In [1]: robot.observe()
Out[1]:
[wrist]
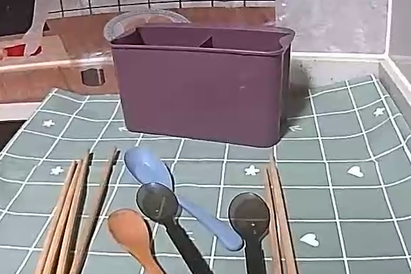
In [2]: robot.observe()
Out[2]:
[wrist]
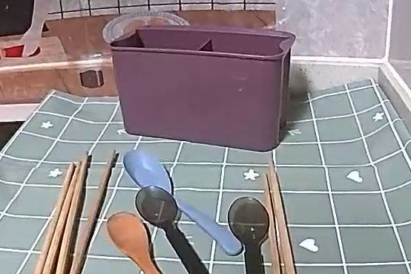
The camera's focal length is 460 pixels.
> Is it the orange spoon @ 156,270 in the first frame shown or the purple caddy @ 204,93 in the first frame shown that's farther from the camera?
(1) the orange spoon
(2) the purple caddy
(2)
